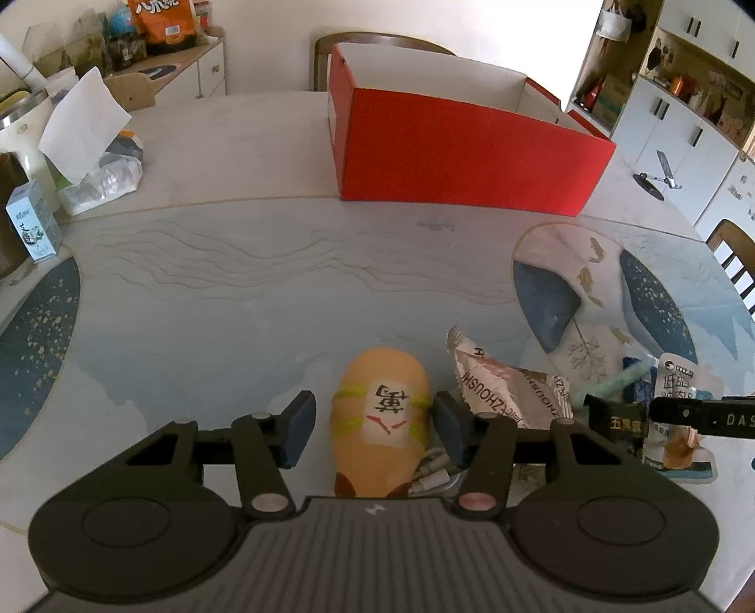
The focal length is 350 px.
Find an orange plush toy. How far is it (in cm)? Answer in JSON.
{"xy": [382, 415], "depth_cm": 13.6}
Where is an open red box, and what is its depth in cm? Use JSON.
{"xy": [463, 155], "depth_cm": 27.7}
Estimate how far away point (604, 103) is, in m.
1.936
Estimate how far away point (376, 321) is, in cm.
23.2
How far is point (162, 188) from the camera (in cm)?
29.4
